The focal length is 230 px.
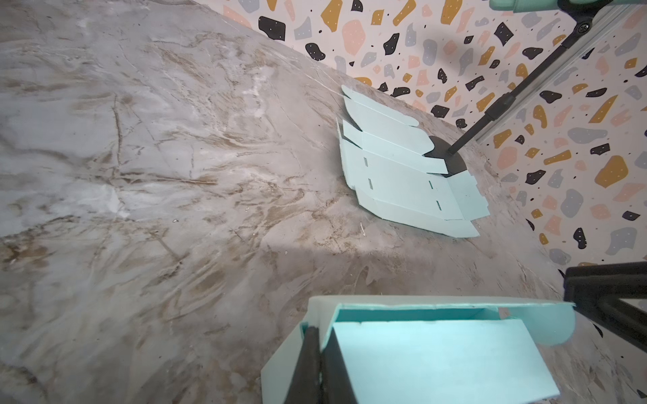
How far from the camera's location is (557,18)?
0.519 metres

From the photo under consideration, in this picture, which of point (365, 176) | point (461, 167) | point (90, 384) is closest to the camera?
point (90, 384)

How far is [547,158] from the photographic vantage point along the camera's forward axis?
1.910ft

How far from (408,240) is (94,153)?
0.357 m

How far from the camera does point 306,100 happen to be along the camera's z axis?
1.299 feet

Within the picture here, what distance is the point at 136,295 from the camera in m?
0.164

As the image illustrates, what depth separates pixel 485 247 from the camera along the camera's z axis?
39.8 cm

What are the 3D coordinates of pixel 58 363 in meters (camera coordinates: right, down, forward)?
(-0.153, 0.082, 0.133)

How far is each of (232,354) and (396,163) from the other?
0.365m

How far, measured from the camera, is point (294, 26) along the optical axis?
484mm

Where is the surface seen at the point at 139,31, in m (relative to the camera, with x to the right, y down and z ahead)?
(-0.241, -0.227, 0.305)

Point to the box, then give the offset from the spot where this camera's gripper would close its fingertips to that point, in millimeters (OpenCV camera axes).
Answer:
(430, 357), offset (56, 16, 18)

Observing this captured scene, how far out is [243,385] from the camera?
0.163 m

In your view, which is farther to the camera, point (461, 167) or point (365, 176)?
point (461, 167)

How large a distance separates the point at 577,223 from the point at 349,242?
600 millimetres

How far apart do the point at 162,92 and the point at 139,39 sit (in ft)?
0.321

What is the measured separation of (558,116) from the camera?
1.886 ft
